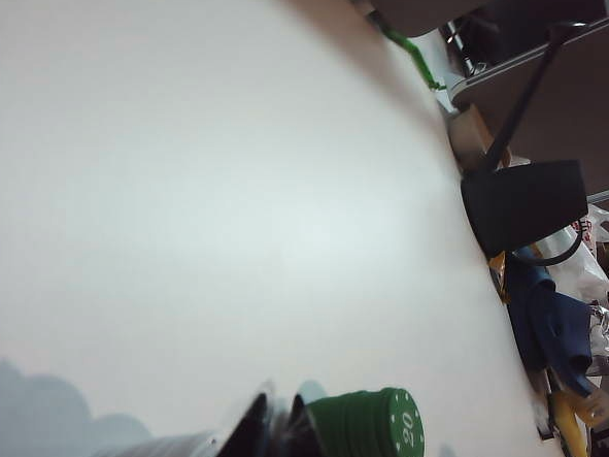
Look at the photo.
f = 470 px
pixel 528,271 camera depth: 807 millimeters
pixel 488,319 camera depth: 665 millimeters
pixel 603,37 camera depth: 699 millimeters
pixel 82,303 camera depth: 174 millimeters
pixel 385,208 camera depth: 458 millimeters
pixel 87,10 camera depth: 216 millimeters
